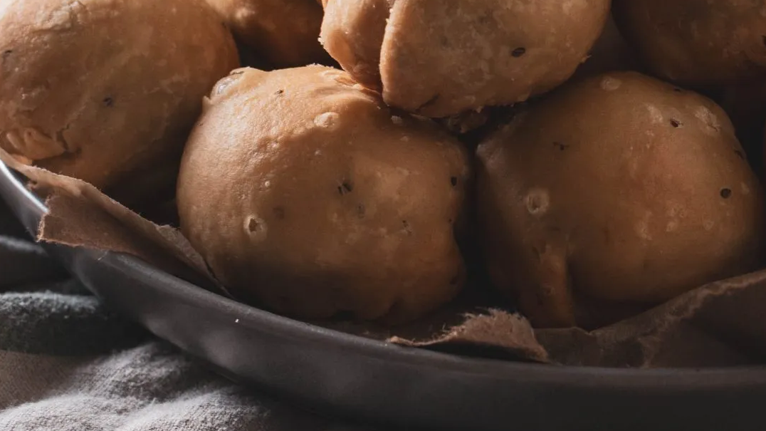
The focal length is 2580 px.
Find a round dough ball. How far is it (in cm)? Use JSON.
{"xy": [323, 196], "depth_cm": 45.0}
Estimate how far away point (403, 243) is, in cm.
45.0
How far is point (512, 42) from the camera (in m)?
0.444
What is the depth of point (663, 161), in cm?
45.1
